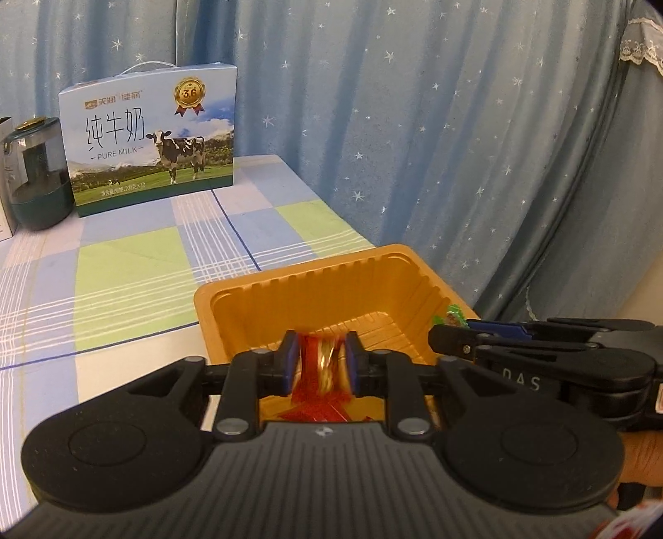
pixel (504,483) distance to camera - 1.5in
lens-to-pixel (260,40) distance - 19.5in
pixel (543,365) depth from viewpoint - 4.1in
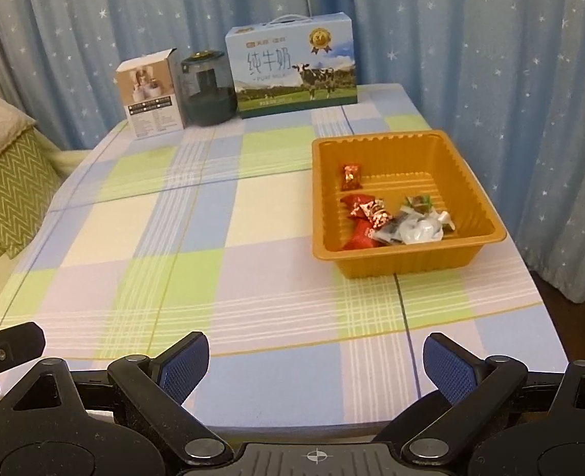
pixel (381,233) distance to camera - 18.0in
lens-to-pixel (112,383) distance - 3.2in
pixel (235,21) depth from viewpoint - 39.3in
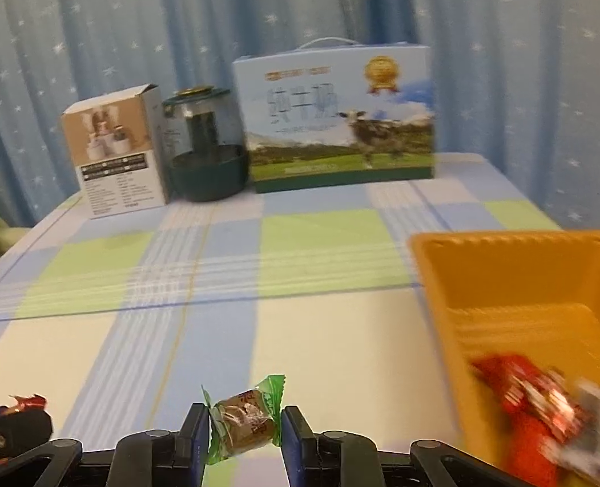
pixel (346,270) distance to camera - 17.0in
lens-to-pixel (304,150) distance - 23.9in
pixel (593,383) depth from viewpoint - 9.6in
